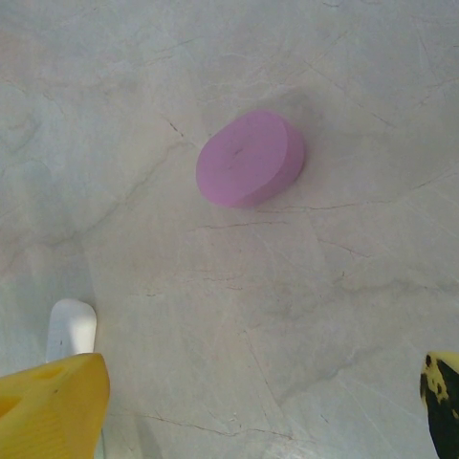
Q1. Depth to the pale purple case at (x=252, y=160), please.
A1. Close to 18.4cm.

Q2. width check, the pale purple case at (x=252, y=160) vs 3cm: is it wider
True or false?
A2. true

